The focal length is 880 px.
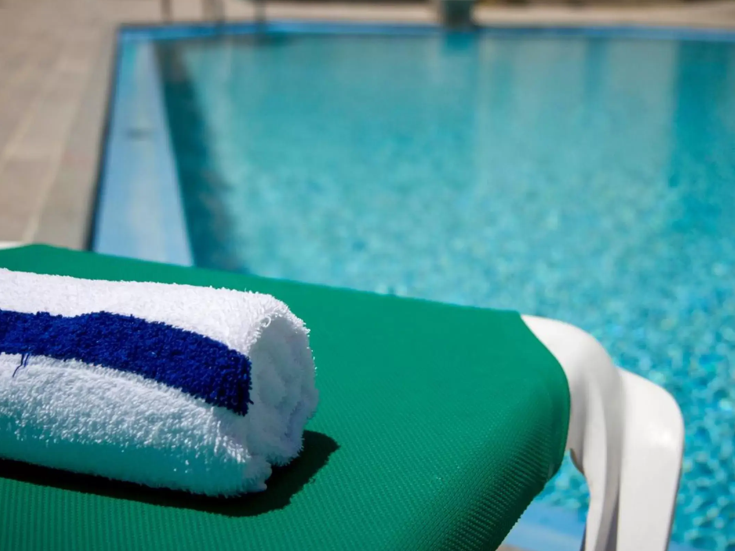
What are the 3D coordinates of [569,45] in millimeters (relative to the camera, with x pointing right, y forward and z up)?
(2211, 9553, 2523)

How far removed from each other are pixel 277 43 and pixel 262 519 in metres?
8.61

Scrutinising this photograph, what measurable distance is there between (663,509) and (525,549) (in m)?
0.52

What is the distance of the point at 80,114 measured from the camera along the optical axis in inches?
164

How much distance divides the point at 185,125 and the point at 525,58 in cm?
424

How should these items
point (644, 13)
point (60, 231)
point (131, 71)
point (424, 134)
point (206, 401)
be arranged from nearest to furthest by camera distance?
1. point (206, 401)
2. point (60, 231)
3. point (424, 134)
4. point (131, 71)
5. point (644, 13)

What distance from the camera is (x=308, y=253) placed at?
3.50 m

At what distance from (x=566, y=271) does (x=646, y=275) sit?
29cm

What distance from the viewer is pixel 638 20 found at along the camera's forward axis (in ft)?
35.6

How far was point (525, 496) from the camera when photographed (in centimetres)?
96

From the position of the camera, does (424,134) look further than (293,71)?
No

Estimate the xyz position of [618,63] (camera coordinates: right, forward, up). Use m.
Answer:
(2.42, 8.37, 2.04)

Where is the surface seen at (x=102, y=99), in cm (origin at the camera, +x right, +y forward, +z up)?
(-137, 455, 91)

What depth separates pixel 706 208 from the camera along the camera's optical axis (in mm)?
4083

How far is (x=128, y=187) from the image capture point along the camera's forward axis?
3.63 meters

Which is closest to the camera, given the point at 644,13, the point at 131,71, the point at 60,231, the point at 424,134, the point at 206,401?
the point at 206,401

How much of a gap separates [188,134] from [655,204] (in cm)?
278

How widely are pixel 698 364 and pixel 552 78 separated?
5391 millimetres

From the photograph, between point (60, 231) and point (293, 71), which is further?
point (293, 71)

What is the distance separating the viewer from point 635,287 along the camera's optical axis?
3.16 metres

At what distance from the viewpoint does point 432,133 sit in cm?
549

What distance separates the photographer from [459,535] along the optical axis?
2.73 ft

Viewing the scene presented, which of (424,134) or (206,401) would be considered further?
(424,134)
